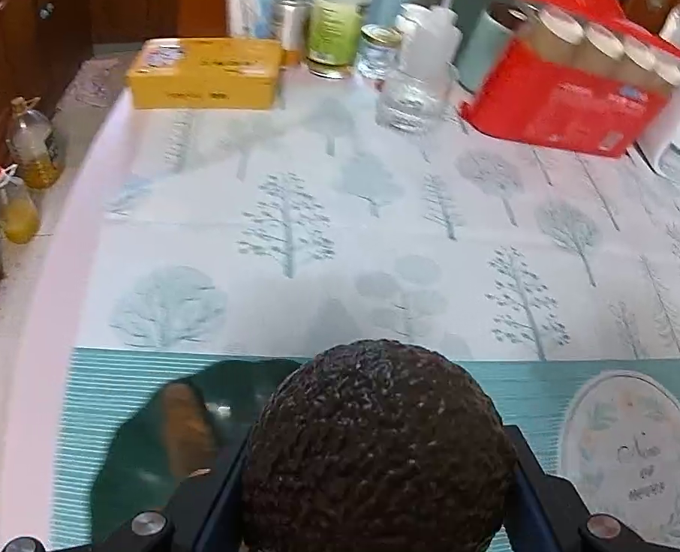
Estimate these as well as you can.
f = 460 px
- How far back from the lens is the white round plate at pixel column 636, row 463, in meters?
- 0.336 m.
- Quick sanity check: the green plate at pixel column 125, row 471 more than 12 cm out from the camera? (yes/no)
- Yes.
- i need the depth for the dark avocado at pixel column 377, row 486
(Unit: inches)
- 3.1 in.
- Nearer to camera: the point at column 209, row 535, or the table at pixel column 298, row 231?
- The point at column 209, row 535.
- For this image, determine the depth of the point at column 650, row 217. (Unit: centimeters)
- 54.8 cm.
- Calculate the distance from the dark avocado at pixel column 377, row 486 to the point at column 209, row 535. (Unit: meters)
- 0.033 m.
